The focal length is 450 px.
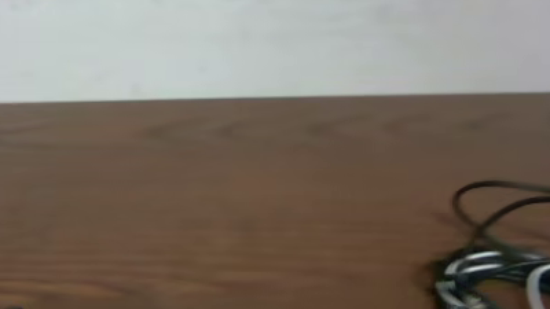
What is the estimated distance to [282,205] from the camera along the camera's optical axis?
16.17 inches

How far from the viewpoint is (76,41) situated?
542mm

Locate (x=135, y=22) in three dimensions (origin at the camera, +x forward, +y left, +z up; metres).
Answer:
(0.545, 0.173, 0.163)

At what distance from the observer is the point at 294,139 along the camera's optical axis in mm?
522

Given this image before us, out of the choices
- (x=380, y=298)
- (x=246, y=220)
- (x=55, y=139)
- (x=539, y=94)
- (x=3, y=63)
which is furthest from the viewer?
(x=539, y=94)

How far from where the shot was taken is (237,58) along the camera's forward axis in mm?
590

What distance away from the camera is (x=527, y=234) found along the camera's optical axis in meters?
0.398

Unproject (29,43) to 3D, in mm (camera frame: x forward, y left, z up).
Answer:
(532, 304, 138)

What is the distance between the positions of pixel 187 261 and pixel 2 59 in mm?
393

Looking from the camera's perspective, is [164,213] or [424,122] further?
[424,122]

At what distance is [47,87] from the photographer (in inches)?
22.08

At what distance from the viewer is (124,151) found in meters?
0.474

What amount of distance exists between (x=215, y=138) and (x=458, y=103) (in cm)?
34.8

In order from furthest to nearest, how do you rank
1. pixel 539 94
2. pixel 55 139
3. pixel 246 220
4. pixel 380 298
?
pixel 539 94, pixel 55 139, pixel 246 220, pixel 380 298

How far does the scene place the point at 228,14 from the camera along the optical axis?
562 millimetres

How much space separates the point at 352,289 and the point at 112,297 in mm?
173

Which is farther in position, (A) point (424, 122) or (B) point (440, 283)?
(A) point (424, 122)

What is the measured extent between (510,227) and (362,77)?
0.298 meters

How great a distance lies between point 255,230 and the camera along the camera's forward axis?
1.236 feet

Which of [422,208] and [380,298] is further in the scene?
[422,208]

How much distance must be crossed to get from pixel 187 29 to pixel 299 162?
0.229 metres

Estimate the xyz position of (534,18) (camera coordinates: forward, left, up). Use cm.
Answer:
(64.1, -34.8, 18.3)

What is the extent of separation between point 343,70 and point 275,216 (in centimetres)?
29.9
